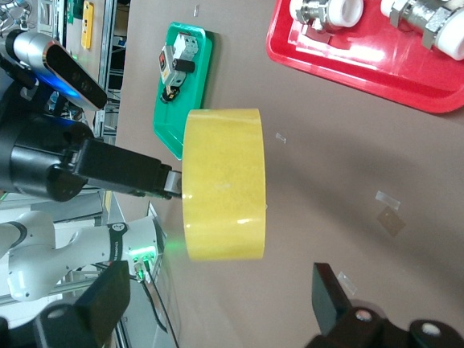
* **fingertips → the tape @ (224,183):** 2.6 inches
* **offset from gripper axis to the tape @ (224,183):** left 0.1 inches, then up 1.4 inches
